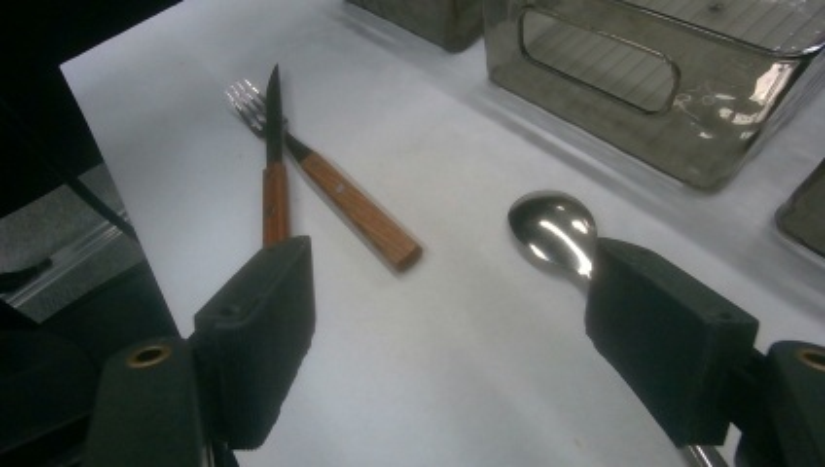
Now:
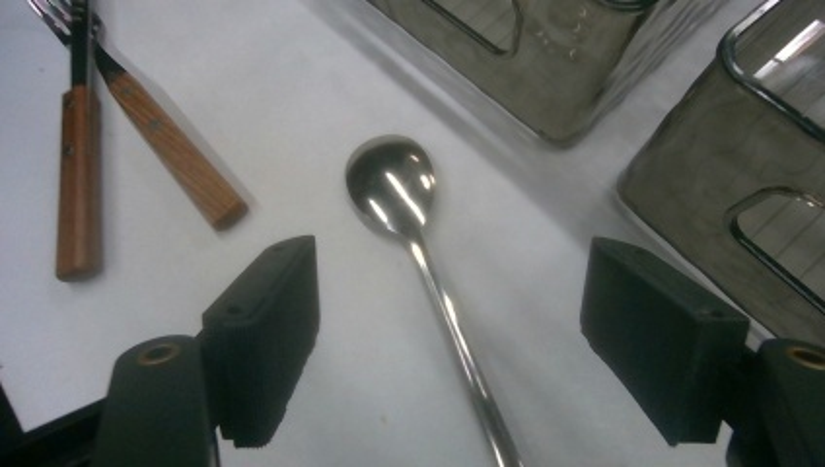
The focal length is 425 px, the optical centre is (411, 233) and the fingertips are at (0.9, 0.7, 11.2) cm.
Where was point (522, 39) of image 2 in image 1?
[675, 100]
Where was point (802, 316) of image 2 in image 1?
out of view
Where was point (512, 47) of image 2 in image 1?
[665, 107]
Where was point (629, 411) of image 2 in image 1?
out of view
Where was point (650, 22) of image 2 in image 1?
[802, 76]
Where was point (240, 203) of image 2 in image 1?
[418, 247]
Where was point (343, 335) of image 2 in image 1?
[523, 364]
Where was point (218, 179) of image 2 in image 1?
[397, 228]
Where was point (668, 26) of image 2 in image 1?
[804, 86]
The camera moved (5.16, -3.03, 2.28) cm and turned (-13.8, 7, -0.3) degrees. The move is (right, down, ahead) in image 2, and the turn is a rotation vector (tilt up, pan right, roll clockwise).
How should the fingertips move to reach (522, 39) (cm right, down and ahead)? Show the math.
Match in image 1: (675, 100)
Lens distortion: small
Corrected for the turn = (675, 100) rotated by (13.8, -7, 0.3) degrees = (632, -8)
Parallax in x = 632 − 522 = 110 px
Pixels from centre = 632 − 411 = 221 px
Depth = (focal length × move right − pixels from centre × move ahead) / parallax = (425 × 5.16 − 221 × 2.28) / 110 = (2193 − 503.88) / 110 = 1689.12 / 110 = 15.4 cm
Right of the camera = (x − centre x) × depth / focal length = (522 − 411) × 15.4 / 425 = 4.0 cm
Down from the camera = (y − centre y) × depth / focal length = (39 − 233) × 15.4 / 425 = -7.0 cm
From the fingertips = (right, down, depth) − fingertips = (4.0, -7.0, 15.4) − (0.9, 0.7, 11.2) = (3.1, -7.7, 4.2) cm
Between the fingers? no
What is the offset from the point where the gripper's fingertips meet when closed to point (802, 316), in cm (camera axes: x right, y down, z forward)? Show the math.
Match in image 1: out of view, so can't triangulate
Estimated depth ≈ 13.1 cm
Right of the camera ≈ 12.2 cm
Down from the camera ≈ 2.6 cm
From the fingertips = (right, down, depth) − fingertips = (12.2, 2.6, 13.1) − (0.9, 0.7, 11.2) = (11.3, 1.9, 1.9) cm
Between the fingers? no
